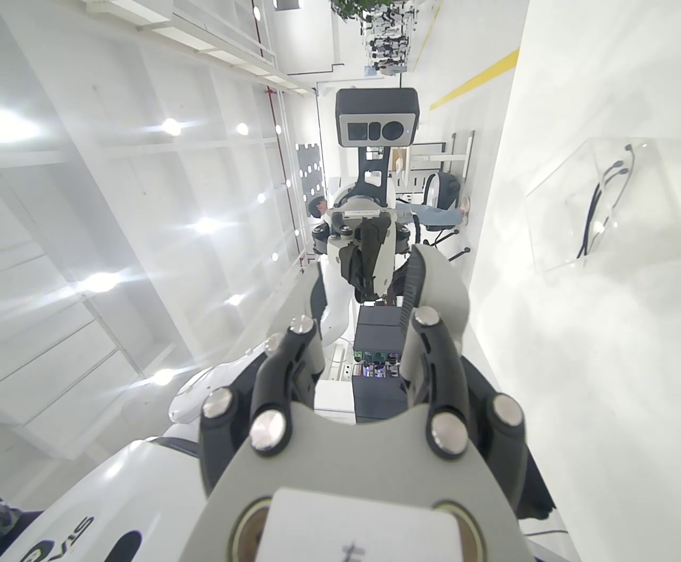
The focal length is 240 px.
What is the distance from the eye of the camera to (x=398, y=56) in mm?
5519

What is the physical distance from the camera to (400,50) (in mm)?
5427

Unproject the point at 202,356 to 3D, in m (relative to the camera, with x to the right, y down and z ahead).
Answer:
(-2.787, 1.655, 4.157)

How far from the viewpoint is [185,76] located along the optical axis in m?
4.080

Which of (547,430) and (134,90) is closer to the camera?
(547,430)

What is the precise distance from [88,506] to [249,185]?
576.1 centimetres

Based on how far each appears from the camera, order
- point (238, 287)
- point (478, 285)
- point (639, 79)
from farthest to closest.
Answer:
1. point (238, 287)
2. point (478, 285)
3. point (639, 79)

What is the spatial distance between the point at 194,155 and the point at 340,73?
13.327 ft

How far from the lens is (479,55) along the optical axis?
2300 millimetres

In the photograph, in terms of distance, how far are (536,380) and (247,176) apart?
19.449 feet

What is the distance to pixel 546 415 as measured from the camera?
280 mm

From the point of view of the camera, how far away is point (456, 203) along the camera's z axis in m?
2.713

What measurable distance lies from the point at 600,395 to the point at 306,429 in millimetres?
283

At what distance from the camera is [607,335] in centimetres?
20.8

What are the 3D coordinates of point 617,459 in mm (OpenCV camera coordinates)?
(210, 161, 193)

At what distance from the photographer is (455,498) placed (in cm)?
5.0

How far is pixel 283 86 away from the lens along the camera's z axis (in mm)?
5921

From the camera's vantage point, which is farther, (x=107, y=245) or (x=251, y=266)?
(x=251, y=266)

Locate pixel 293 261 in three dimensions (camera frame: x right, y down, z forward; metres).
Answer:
(-1.868, -0.029, 6.606)

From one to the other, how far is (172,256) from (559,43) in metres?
4.749

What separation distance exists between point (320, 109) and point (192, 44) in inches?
106.77

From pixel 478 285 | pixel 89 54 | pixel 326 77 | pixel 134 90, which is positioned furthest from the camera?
pixel 326 77

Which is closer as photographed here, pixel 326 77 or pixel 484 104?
pixel 484 104
